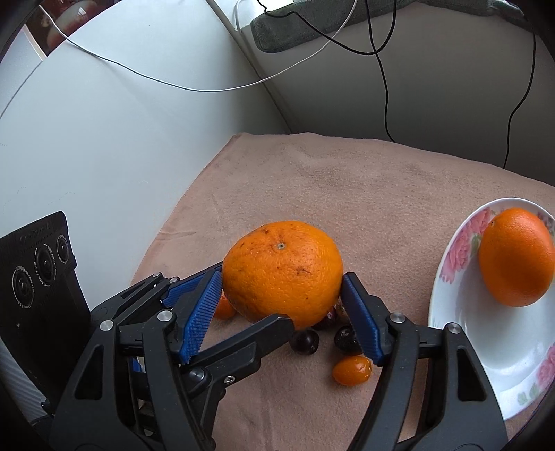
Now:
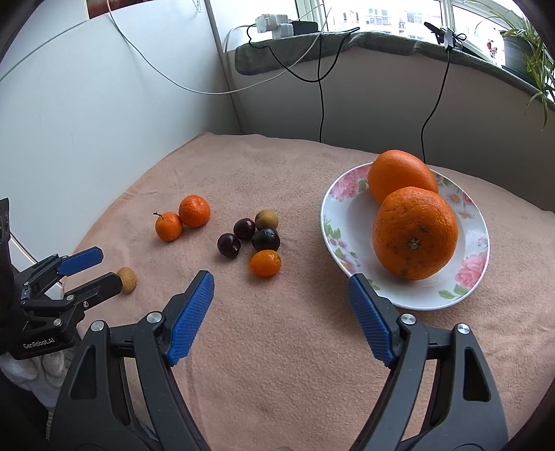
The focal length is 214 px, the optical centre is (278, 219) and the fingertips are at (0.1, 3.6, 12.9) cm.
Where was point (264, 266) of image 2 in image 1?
[352, 376]
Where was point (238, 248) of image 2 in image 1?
[316, 345]
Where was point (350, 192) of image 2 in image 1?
[461, 261]
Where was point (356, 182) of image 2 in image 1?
[469, 242]
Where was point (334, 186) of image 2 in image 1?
[446, 259]
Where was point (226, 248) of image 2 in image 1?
[303, 348]
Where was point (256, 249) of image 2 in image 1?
[340, 351]
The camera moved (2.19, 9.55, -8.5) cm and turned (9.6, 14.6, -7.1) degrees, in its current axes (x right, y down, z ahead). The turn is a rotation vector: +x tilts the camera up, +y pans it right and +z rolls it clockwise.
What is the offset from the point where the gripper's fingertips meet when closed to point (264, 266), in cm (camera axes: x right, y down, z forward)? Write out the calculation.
Match in image 1: (352, 376)
Lens distortion: too large to triangulate
Depth ≈ 18.4 cm
Right of the camera = (x − centre x) × depth ÷ focal length = (264 − 278) × 18.4 ÷ 214 = -1.2 cm
Down from the camera = (y − centre y) × depth ÷ focal length = (266 − 219) × 18.4 ÷ 214 = 4.0 cm
Offset = (right, down, depth) − fingertips = (-1.2, 4.0, 18.4) − (0.1, 3.6, 12.9) = (-1.3, 0.4, 5.5) cm
Would closing now pinch that exact spot? no
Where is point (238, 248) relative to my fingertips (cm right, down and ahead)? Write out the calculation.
Match in image 1: (316, 345)
Lens distortion: too large to triangulate
Depth ≈ 21.2 cm
Right of the camera = (x − centre x) × depth ÷ focal length = (238 − 278) × 21.2 ÷ 214 = -4.0 cm
Down from the camera = (y − centre y) × depth ÷ focal length = (248 − 219) × 21.2 ÷ 214 = 2.9 cm
Offset = (right, down, depth) − fingertips = (-4.0, 2.9, 21.2) − (0.1, 3.6, 12.9) = (-4.1, -0.7, 8.3) cm
Would closing now pinch that exact spot? no
